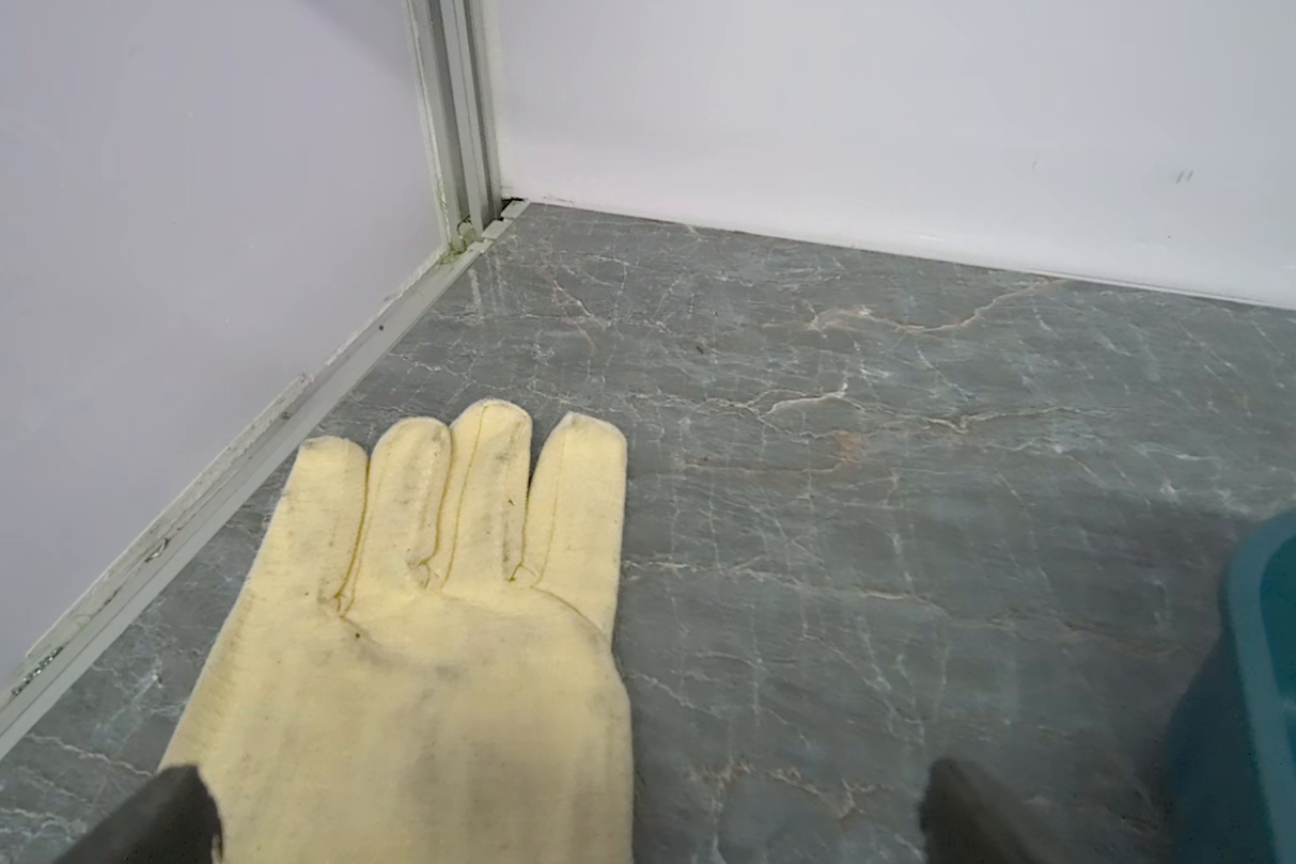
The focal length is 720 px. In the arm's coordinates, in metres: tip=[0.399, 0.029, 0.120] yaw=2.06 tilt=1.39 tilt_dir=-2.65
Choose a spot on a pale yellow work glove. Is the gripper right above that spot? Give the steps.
Pale yellow work glove: pixel (406, 723)
Going straight down, the gripper lands: below the image
Error right in the image ≈ -0.046 m
Error up in the image ≈ 0.071 m
Image right, in the arm's axes = (cos(yaw), sin(yaw)) = (cos(2.06), sin(2.06)) = (-0.470, 0.883)
Image up, in the arm's axes = (-sin(yaw), cos(yaw)) = (-0.883, -0.470)
Move = error right * image right + error up * image up = -0.046 * (-0.470, 0.883) + 0.071 * (-0.883, -0.470) = (-0.041, -0.074) m
New position = tip + move = (0.399, 0.029) + (-0.041, -0.074) = (0.358, -0.045) m
Length of the move = sqrt((-0.041)^2 + (-0.074)^2) = 0.085 m
Lined up (within 0.02 m)? 0.085 >= 0.02, so no
